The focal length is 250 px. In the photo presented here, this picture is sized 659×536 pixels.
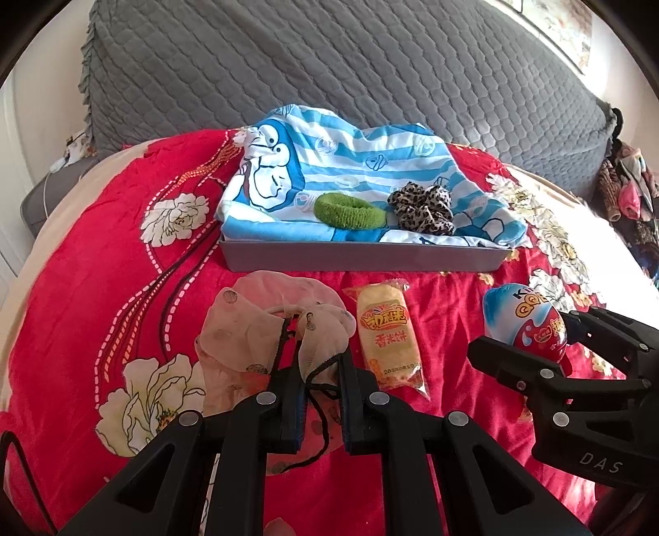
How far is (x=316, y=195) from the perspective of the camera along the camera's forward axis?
0.987 feet

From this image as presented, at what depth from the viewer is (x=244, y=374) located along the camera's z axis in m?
0.095

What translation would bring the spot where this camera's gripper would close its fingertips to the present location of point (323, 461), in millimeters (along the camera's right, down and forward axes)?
(-1, 80, 4)

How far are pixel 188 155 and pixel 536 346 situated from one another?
19.09 inches

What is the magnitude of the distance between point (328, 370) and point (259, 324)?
0.108 ft

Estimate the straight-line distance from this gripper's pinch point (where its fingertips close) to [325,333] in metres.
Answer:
0.029

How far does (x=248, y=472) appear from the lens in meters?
0.047

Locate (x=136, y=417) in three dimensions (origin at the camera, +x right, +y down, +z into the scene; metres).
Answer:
(-0.136, 0.097, 0.126)

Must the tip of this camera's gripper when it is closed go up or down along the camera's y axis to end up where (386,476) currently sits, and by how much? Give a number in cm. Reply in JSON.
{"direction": "down", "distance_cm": 1.7}

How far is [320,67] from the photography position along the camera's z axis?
42.4cm

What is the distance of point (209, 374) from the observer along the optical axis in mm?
96

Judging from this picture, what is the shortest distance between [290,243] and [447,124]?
0.630 meters

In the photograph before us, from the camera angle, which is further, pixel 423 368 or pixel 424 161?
pixel 424 161

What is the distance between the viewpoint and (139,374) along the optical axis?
0.485ft

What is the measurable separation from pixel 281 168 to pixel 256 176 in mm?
75

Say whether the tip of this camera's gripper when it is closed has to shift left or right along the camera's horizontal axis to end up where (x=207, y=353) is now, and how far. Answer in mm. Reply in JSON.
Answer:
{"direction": "left", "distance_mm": 49}

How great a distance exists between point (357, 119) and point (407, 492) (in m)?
0.655

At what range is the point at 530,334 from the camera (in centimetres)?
9.3

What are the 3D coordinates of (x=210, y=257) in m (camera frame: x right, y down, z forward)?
(-0.112, -0.024, 0.229)

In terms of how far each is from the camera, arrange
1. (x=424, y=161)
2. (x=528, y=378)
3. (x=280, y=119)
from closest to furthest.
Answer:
1. (x=528, y=378)
2. (x=280, y=119)
3. (x=424, y=161)

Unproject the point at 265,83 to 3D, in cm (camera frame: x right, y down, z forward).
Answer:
(-13.7, -45.3, 43.7)

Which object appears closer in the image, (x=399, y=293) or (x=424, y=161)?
(x=399, y=293)

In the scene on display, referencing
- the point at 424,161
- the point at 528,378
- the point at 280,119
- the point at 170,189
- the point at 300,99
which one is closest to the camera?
the point at 528,378

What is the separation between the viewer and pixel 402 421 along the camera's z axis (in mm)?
66

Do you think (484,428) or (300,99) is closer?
(484,428)

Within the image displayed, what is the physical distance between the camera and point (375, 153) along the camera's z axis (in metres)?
0.331

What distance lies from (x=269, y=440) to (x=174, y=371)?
0.140m
